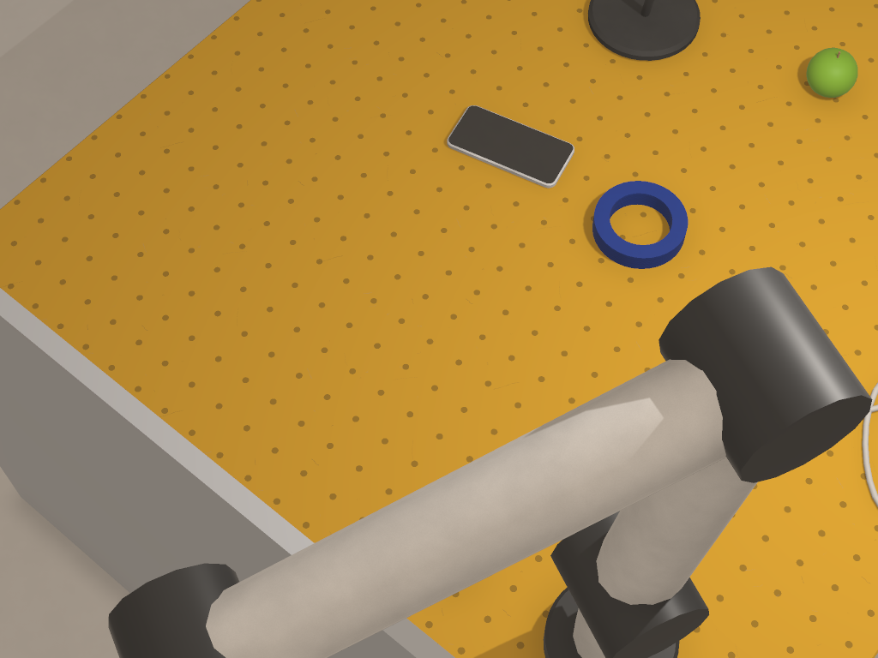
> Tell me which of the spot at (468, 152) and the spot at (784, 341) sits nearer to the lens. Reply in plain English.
The spot at (784, 341), it seems.
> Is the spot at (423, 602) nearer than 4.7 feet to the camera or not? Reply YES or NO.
YES
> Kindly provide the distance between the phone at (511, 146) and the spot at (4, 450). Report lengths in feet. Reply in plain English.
That's roughly 2.7 feet.
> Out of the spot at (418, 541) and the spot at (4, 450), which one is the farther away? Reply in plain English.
Probably the spot at (4, 450).
